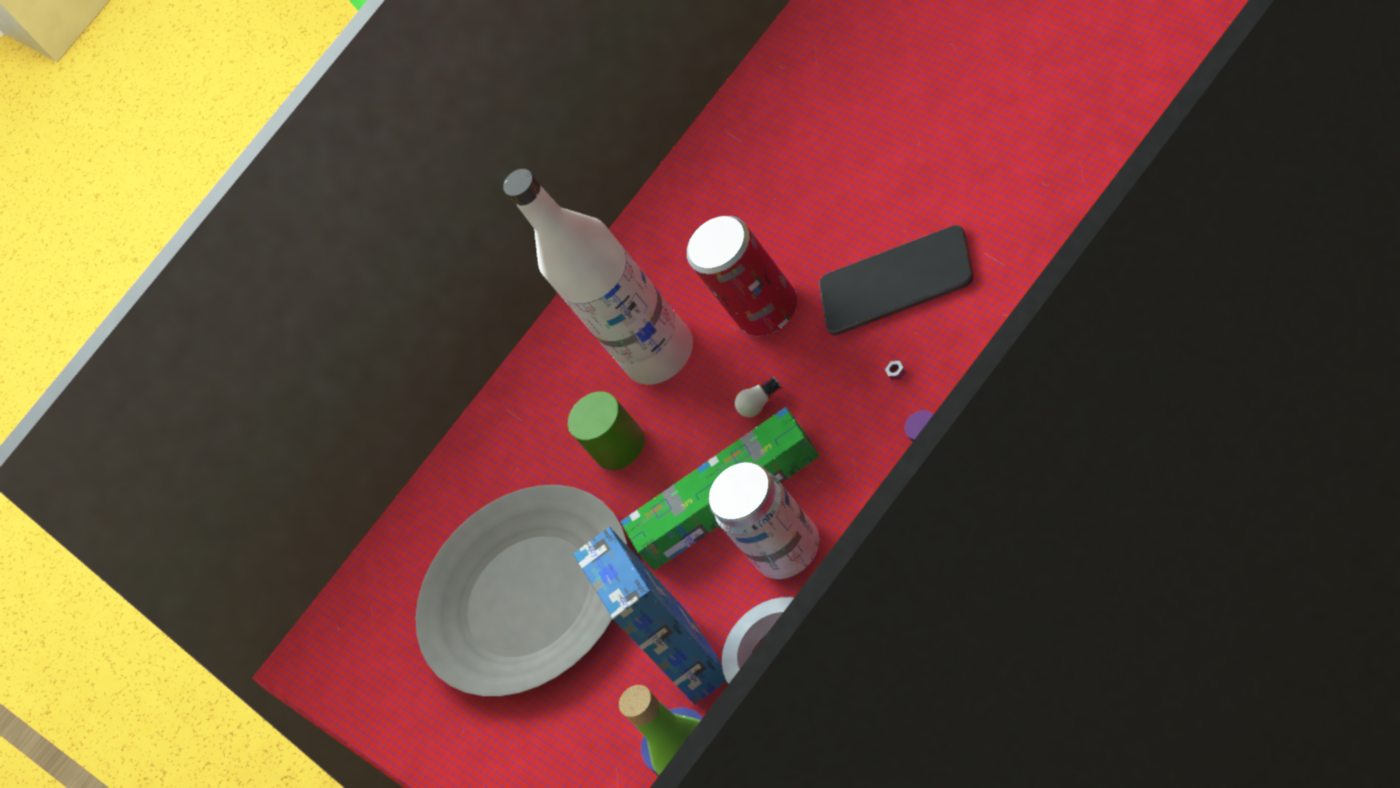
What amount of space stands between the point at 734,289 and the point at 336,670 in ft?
1.79

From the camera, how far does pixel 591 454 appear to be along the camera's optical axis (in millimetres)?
3408

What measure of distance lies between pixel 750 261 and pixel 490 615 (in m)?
0.42

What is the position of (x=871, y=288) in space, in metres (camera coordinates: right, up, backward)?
(0.166, 0.102, -3.392)

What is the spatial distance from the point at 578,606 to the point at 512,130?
615mm

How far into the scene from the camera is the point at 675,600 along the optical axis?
127.99 inches

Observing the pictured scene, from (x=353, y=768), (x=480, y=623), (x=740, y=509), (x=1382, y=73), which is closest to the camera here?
(x=1382, y=73)

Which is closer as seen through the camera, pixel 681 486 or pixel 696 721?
pixel 696 721

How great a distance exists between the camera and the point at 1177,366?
2.86m

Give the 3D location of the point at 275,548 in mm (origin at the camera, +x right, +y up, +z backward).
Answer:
(-450, -164, -3710)

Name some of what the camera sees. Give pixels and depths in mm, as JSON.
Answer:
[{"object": "box", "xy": [690, 495], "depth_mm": 3318}, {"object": "cylinder", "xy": [606, 431], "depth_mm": 3375}]

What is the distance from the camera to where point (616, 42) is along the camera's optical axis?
12.393 feet

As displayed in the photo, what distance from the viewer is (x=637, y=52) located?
3.81 metres

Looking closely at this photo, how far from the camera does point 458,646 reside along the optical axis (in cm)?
337.9

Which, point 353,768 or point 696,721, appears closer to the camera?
point 696,721

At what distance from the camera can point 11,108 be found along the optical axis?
17.478 ft

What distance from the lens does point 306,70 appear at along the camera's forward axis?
5.08 m

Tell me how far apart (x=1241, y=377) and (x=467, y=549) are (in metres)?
0.86
